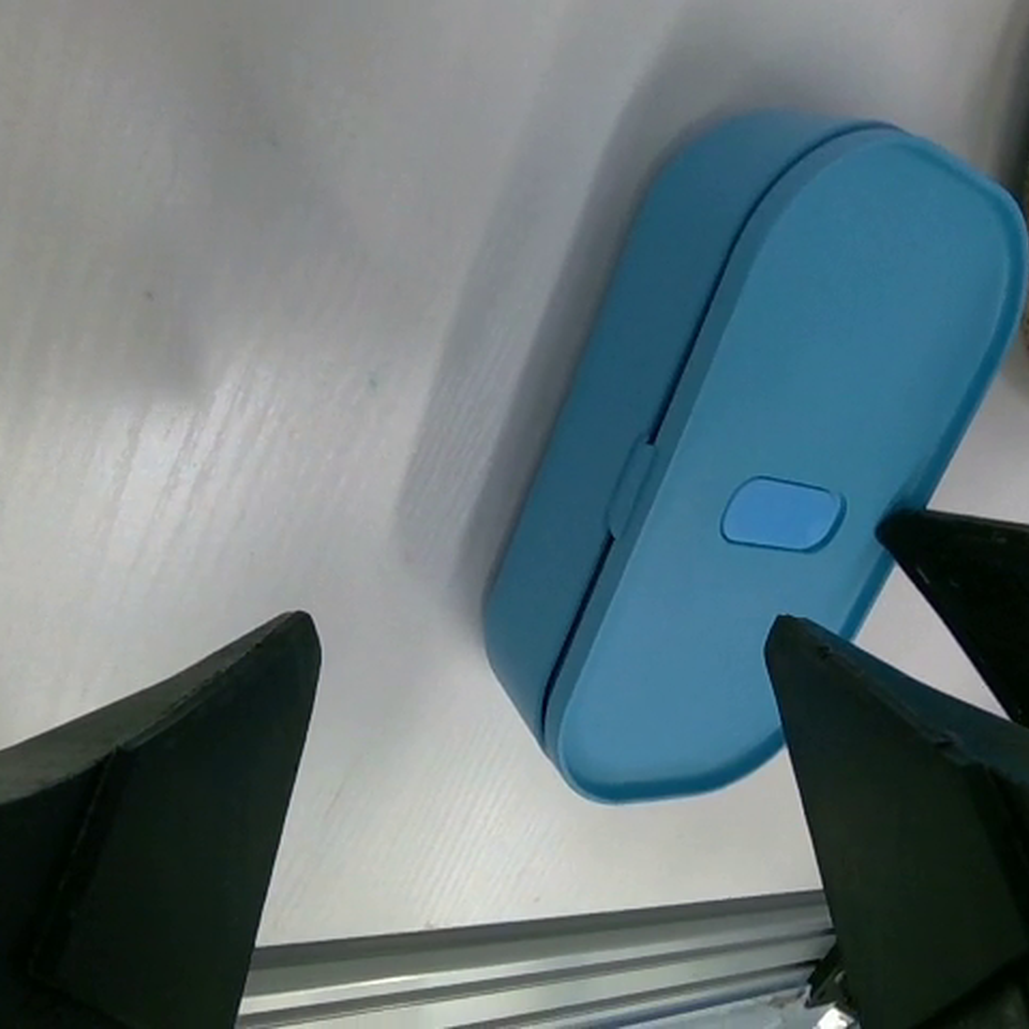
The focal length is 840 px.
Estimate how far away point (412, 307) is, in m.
0.196
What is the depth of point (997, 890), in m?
0.074
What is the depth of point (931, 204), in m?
0.194
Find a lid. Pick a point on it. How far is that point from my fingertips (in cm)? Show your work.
Where the fingertips would meet: pixel (547, 631), depth ≈ 14.9 cm
Lid: pixel (867, 301), depth ≈ 20.0 cm
Forward = object depth − fingertip depth = 20.0 − 14.9 = 5.1 cm
Right of the fingertips ≈ 7.6 cm
Down from the fingertips ≈ -7.2 cm
Straight-line distance = √(forward² + right² + down²) = √(5.1² + 7.6² + (-7.2)²) = 11.6 cm
